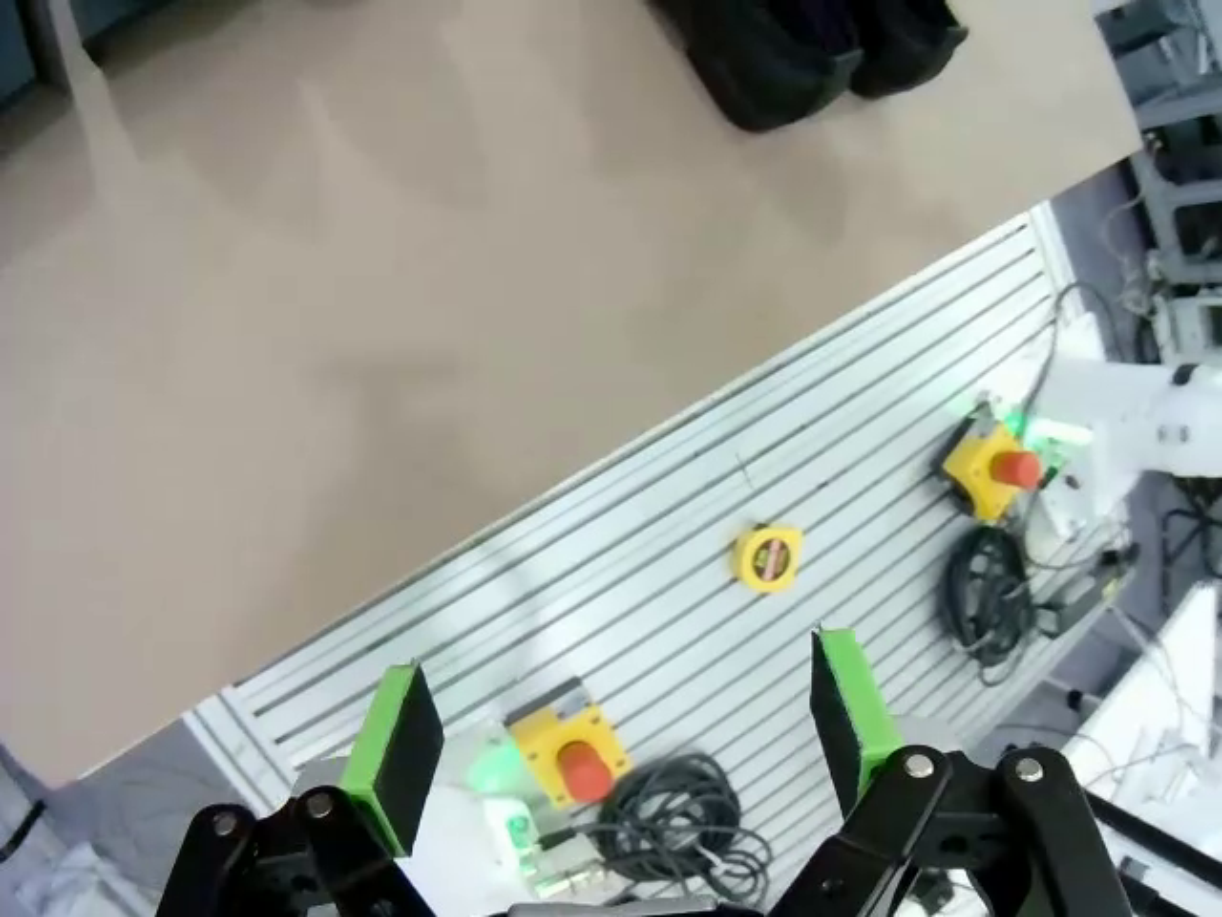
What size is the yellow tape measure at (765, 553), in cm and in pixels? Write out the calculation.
Actual size: about 6.3 cm
Edge pixels: (760, 593), (770, 523)
Apparent size = sqrt((770 - 760)^2 + (593 - 523)^2) = 71 px
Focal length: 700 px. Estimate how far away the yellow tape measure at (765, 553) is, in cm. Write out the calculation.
Distance = focal length * actual size / apparent size = 700 * 6.3 / 71 = 62.1 cm
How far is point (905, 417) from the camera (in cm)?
65.6
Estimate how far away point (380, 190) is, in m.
0.359
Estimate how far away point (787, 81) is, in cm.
35.3
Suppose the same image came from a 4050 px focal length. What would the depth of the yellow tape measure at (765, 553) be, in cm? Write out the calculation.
Distance = focal length * actual size / apparent size = 4050 * 6.3 / 71 = 359.4 cm
